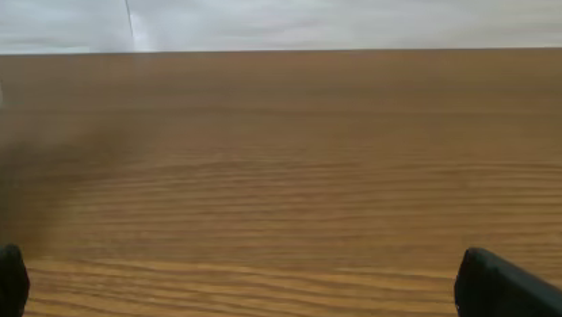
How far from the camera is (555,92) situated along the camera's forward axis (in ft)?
1.71

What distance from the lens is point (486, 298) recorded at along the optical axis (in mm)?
93

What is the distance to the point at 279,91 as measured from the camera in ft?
1.73

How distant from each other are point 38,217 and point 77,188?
0.04 metres

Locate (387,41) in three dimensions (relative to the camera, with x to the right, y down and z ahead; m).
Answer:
(0.145, -0.162, 0.617)

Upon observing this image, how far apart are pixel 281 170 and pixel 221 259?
114 mm

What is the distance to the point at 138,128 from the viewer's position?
1.531 ft

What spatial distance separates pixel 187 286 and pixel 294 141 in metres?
0.19

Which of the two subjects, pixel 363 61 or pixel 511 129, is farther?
pixel 363 61

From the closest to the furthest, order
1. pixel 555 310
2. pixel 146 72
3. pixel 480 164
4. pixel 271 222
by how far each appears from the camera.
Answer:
pixel 555 310 < pixel 271 222 < pixel 480 164 < pixel 146 72

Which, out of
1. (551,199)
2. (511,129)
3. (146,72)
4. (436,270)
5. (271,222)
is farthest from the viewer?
(146,72)

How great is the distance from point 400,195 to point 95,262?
0.810 ft

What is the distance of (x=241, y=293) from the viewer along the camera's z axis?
30.0 cm

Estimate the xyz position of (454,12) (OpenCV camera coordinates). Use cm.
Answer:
(22.6, -19.2, 59.3)

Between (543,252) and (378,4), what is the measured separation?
374 mm

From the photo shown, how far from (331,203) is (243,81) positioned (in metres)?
0.24

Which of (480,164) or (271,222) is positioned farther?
(480,164)

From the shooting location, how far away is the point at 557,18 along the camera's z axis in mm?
597

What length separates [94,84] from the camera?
1.803 ft

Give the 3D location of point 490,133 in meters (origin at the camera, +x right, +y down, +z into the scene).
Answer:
(0.205, -0.025, 0.455)

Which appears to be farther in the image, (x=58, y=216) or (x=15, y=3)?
(x=15, y=3)

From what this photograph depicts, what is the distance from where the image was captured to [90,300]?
0.953 feet

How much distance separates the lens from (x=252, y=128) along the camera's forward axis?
465 millimetres
